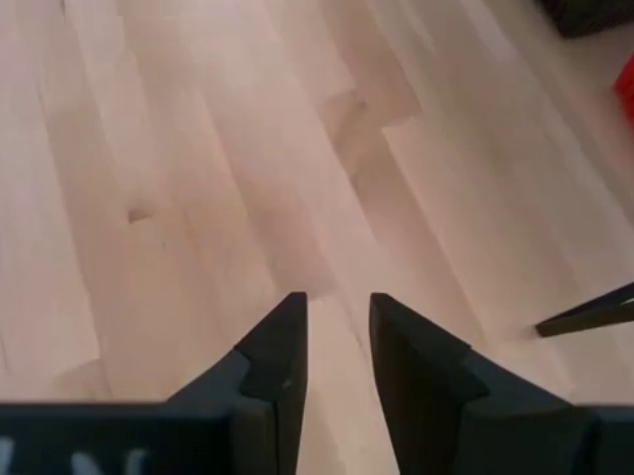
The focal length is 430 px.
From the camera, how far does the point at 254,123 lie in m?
0.396

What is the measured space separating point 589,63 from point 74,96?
0.416 metres

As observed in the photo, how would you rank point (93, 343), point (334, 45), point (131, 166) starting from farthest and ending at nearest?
point (334, 45) → point (131, 166) → point (93, 343)

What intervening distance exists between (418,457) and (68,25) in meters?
0.509

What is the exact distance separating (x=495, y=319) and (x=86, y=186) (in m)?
0.367

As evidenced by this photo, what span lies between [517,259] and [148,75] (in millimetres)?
378

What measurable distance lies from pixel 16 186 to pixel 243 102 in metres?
0.215

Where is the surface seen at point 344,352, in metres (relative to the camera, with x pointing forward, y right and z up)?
(0.338, 0.021, -0.091)

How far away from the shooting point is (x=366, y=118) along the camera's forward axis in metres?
0.403

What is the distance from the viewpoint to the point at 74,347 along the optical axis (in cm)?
32.8

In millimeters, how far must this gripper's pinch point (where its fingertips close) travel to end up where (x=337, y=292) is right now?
244

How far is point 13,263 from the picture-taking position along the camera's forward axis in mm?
346

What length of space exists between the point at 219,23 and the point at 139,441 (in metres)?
0.469

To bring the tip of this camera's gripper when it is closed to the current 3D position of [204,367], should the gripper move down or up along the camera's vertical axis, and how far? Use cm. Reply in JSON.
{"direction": "down", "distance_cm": 8.2}

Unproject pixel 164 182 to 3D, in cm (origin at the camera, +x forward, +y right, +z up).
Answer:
(37.4, -13.5, 4.8)

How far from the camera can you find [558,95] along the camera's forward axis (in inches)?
9.66

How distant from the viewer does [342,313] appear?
1.138 ft

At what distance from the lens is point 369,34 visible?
43.3 centimetres

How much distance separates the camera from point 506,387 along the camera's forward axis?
61 mm

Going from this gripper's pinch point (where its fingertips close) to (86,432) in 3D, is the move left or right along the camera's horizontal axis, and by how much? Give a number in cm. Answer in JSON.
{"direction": "left", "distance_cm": 2.6}

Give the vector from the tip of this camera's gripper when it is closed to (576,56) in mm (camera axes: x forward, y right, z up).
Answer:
(138, 141, 123)

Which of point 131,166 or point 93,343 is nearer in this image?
point 93,343

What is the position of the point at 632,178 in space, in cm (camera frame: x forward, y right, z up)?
(22.7, 16.5, 3.1)

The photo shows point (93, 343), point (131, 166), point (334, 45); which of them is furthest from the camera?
point (334, 45)

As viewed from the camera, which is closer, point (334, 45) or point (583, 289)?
point (583, 289)

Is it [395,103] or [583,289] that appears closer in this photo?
[583,289]

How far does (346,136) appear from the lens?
39.6 centimetres
